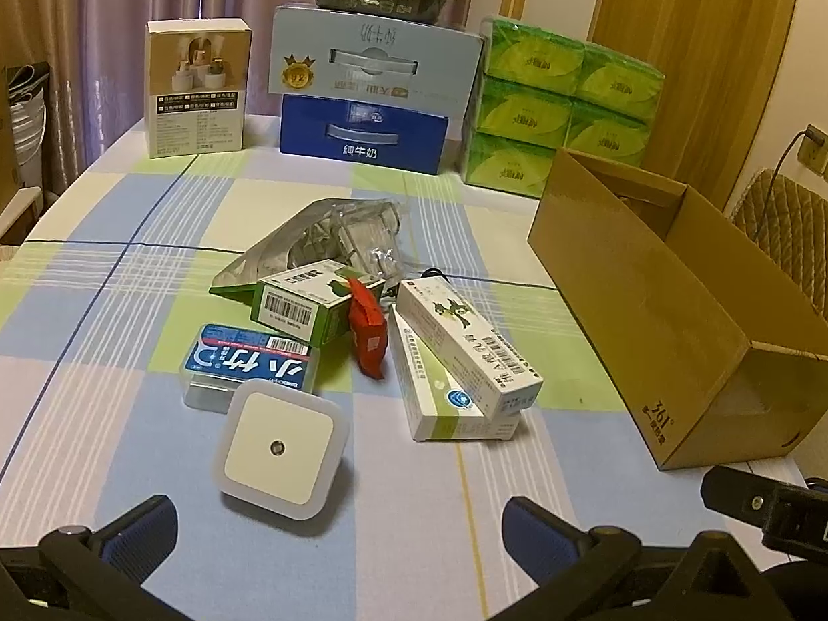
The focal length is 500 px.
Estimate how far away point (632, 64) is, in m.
0.495
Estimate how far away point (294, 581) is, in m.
0.243
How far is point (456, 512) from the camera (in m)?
0.285
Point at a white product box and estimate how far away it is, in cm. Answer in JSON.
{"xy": [197, 91], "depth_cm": 55.3}
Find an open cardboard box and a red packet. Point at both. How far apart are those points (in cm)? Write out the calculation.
Open cardboard box: at (672, 328), depth ≈ 31.1 cm
Red packet: at (369, 332), depth ≈ 33.1 cm
Offset in the image plane ≈ 22.9 cm
Depth offset = 33.1 − 31.1 = 2.0 cm
Straight-line distance = √(offset in the image plane² + depth offset²) = √(22.9² + 2.0²) = 23.0 cm
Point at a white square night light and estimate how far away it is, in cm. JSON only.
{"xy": [280, 459], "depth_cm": 25.4}
